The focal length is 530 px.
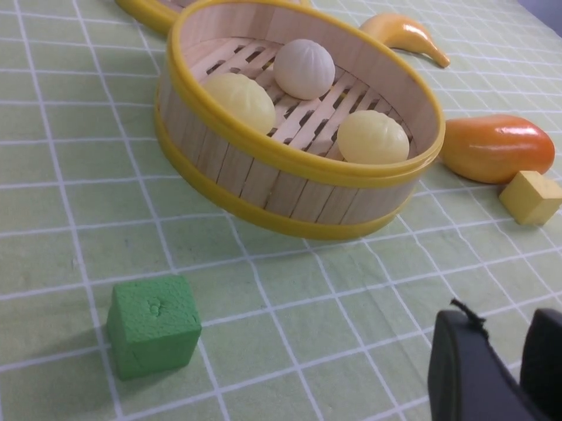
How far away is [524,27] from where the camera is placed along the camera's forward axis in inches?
35.26

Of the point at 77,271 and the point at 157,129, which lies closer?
the point at 77,271

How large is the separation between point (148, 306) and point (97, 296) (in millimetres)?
48

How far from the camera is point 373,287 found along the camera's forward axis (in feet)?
1.160

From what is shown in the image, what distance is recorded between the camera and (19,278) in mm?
277

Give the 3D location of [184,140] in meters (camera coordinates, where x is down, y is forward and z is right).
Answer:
(-0.047, 0.356, -0.064)

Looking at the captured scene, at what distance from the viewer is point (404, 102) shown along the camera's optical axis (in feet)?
1.503

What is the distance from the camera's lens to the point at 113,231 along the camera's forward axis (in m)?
0.317

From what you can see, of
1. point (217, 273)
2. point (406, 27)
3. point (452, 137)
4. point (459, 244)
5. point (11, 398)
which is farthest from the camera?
point (406, 27)

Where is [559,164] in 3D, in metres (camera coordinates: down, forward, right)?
(-0.051, 0.573, 0.303)

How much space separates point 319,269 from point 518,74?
0.531 meters

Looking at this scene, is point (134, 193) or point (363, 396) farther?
point (134, 193)

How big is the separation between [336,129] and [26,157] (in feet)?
0.731

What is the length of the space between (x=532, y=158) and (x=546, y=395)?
411 mm

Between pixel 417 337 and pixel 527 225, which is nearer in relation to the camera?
pixel 417 337

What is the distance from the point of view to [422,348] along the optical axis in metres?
0.330

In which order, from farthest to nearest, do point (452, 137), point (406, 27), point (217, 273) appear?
1. point (406, 27)
2. point (452, 137)
3. point (217, 273)

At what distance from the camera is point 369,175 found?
0.335 metres

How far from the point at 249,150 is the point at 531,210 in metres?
0.265

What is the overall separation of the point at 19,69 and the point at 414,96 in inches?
12.10

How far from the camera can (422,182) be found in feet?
1.516

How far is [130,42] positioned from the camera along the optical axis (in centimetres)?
46.0

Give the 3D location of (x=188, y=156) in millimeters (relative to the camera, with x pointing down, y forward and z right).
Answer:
(-36, 358, -62)
